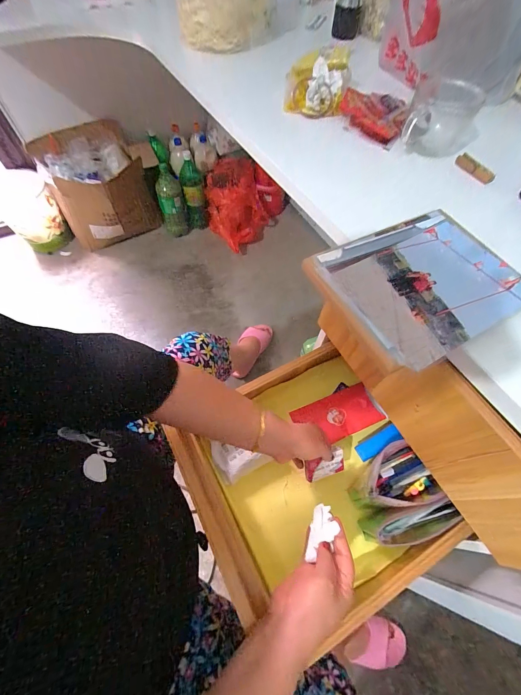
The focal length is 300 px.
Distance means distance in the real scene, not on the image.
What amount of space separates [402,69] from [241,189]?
76.0cm

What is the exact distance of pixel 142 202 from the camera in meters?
1.178

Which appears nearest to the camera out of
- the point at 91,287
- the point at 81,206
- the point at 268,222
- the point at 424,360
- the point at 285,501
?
the point at 424,360

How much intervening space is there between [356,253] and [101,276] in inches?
49.27

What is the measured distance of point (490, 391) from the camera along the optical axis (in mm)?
290

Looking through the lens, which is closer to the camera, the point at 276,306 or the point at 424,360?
the point at 424,360

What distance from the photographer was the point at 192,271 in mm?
1306

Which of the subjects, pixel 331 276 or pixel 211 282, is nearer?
pixel 331 276

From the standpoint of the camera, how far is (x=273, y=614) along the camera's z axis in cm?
31.7

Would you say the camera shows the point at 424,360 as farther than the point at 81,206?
No

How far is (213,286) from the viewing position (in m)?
1.292

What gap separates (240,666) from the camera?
0.292 m

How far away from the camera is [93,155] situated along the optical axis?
118.2 centimetres

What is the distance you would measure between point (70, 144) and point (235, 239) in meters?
0.735

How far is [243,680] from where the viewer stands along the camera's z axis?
283 mm

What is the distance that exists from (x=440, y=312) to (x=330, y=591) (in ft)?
1.026

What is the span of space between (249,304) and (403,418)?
2.981ft

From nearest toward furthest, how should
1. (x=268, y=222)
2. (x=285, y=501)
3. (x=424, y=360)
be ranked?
(x=424, y=360)
(x=285, y=501)
(x=268, y=222)

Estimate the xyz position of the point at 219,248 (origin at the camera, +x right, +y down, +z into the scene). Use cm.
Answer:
(-19.1, -46.2, 137.5)

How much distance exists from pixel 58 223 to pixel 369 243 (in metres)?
1.383

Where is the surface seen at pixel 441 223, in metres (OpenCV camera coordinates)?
(0.219, -0.149, 0.357)

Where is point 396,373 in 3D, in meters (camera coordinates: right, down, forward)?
(0.174, 0.033, 0.378)

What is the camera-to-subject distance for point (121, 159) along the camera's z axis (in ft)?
3.885
